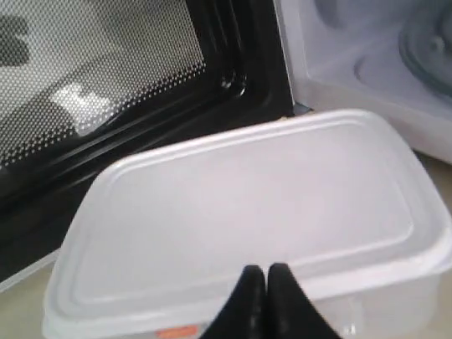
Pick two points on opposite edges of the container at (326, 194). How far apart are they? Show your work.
Actual size ≈ 18.1 cm
Edge pixels: (53, 269), (446, 210)
Apparent size = √((446 − 53)² + (269 − 210)²) = 397 px
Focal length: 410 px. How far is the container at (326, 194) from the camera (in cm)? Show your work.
Distance = focal length × actual size ÷ apparent size = 410 × 18.1 ÷ 397 = 18.7 cm
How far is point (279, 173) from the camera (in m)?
0.22
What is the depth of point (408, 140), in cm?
27.6
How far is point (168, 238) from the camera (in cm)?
20.0
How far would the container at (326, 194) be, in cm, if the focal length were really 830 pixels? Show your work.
Distance = focal length × actual size ÷ apparent size = 830 × 18.1 ÷ 397 = 37.8 cm
